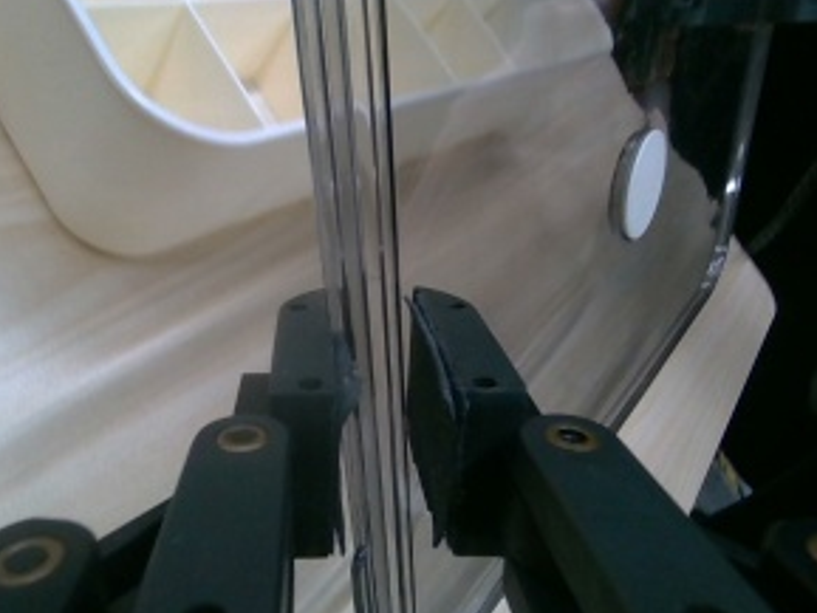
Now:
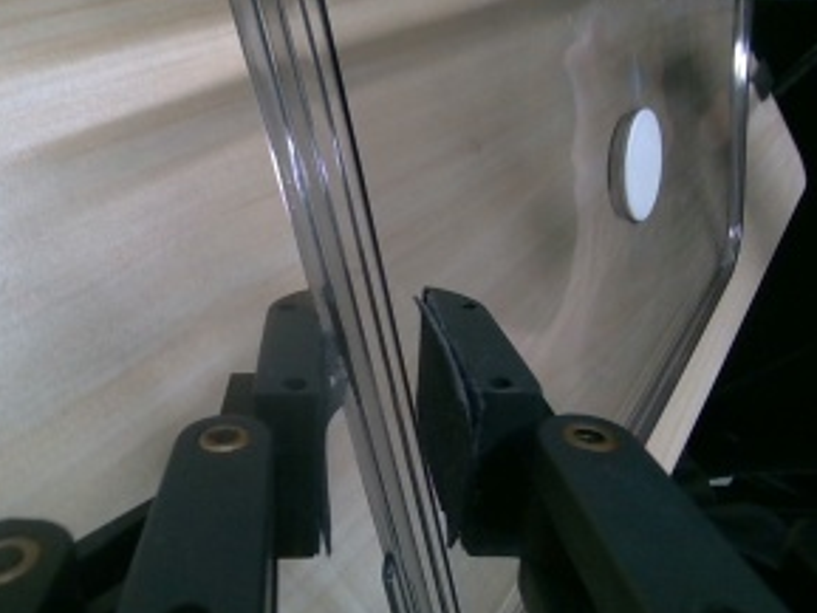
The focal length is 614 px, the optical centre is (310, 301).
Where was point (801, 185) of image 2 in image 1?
[772, 308]
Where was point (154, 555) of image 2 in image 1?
on the gripper
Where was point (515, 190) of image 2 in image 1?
hidden
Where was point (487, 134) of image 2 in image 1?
hidden
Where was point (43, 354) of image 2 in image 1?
hidden
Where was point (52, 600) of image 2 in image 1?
on the gripper
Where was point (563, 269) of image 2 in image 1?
hidden
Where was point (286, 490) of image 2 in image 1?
on the gripper
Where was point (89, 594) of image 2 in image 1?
on the gripper
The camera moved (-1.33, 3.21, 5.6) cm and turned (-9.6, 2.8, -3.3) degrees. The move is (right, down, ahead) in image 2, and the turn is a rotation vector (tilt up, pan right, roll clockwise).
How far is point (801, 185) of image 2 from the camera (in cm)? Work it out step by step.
Match in image 1: (772, 308)
Lens distortion: small
With the camera's turn undone = (772, 308) rotated by (9.6, -2.8, 3.3) degrees = (732, 231)
Disparity in x = 732 − 801 = -69 px
Pixels from centre = 732 − 310 = 422 px
Depth = (focal length × move right − pixels from centre × move ahead) / disparity = (614 × (-1.33) − 422 × 5.6) / (-69) = (-816.62 − 2363.2) / (-69) = -3179.82 / (-69) = 46.1 cm
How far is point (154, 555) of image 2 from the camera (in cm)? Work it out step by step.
Match in image 1: it moves with the camera, so can't triangulate
Estimated depth ≈ 5.4 cm
